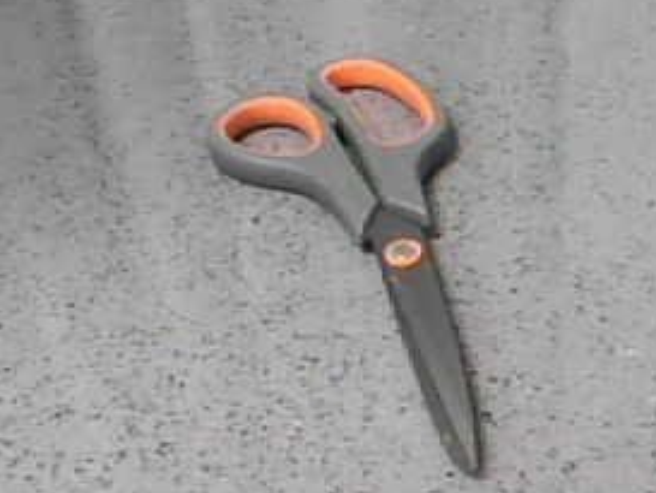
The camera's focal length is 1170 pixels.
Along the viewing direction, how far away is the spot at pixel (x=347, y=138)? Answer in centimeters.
40.0 cm
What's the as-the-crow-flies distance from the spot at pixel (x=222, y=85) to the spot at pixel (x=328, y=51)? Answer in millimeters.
44 mm
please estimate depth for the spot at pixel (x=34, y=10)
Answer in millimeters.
529 mm
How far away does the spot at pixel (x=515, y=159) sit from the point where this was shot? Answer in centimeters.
38.6 cm
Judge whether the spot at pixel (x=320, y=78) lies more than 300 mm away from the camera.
yep
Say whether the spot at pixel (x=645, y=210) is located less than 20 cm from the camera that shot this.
nope
